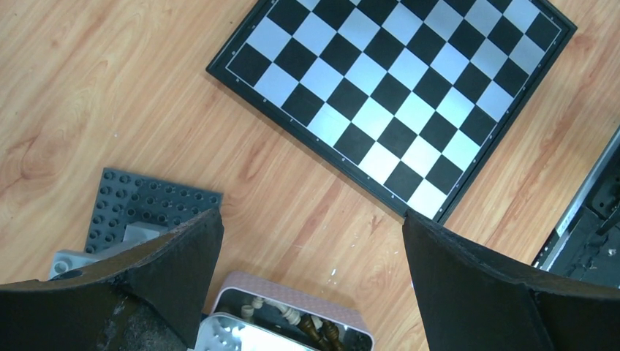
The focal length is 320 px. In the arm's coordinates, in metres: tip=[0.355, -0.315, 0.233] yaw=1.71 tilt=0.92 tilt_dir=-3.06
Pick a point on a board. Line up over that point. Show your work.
Board: at (395, 94)
Going straight down, the gripper lands at: (297, 199)
Error right in the picture: about 0.108 m
Error up in the picture: about 0.119 m
Picture right, in the arm's axes = (cos(yaw), sin(yaw)) = (cos(1.71), sin(1.71)) = (-0.139, 0.990)
Picture up, in the arm's axes = (-sin(yaw), cos(yaw)) = (-0.990, -0.139)
Move = error right * picture right + error up * picture up = 0.108 * (-0.139, 0.990) + 0.119 * (-0.990, -0.139) = (-0.133, 0.090) m
New position = tip + move = (0.355, -0.315) + (-0.133, 0.090) = (0.222, -0.225) m
Distance to move = sqrt((-0.133)^2 + 0.090^2) = 0.161 m
Lined up already (within 0.02 m)? 0.161 >= 0.02, so no
